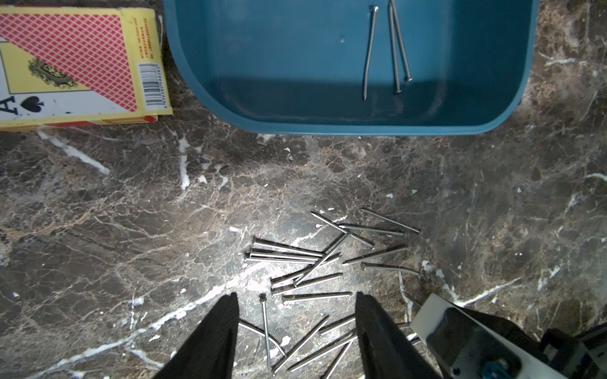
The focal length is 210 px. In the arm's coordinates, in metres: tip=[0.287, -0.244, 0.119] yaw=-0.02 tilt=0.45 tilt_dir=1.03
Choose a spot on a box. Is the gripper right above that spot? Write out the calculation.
Box: at (83, 73)
Going straight down, the gripper lands at: (272, 233)
Gap right in the picture ≈ -0.123 m
Gap up in the picture ≈ 0.115 m
Picture right, in the arm's axes = (cos(yaw), sin(yaw)) = (cos(-0.02), sin(-0.02)) = (1.000, -0.020)
Picture up, in the arm's axes = (-sin(yaw), cos(yaw)) = (0.020, 1.000)
Move = gap right × picture right + gap up × picture up = -0.123 × (1.000, -0.020) + 0.115 × (0.020, 1.000) = (-0.121, 0.117) m
Goal = tip + move = (0.287, -0.244) + (-0.121, 0.117) = (0.166, -0.127) m
Length of the move = √((-0.121)² + 0.117²) = 0.168 m
Lined up (within 0.02 m)? 0.168 ≥ 0.02, so no
